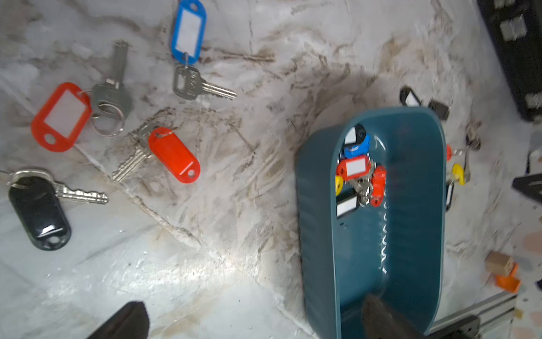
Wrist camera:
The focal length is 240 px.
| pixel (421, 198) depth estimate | 284 millimetres |
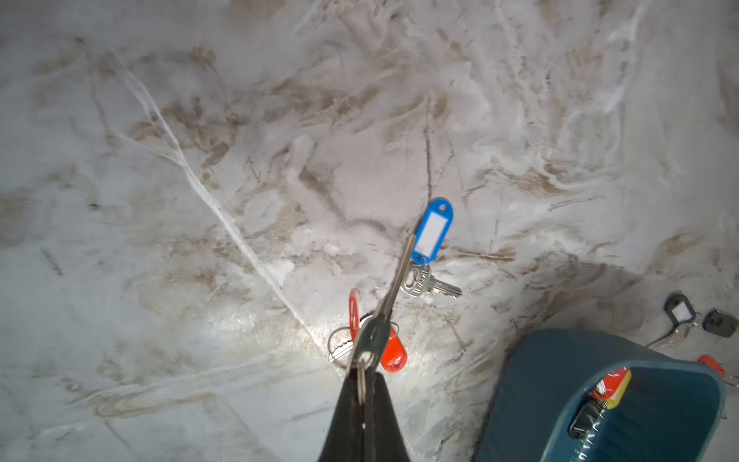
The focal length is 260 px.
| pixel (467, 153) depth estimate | 186 millimetres |
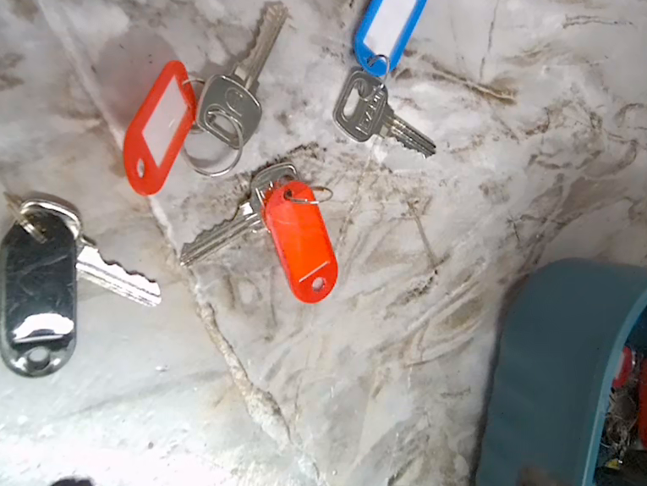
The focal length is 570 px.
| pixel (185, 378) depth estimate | 209 millimetres |
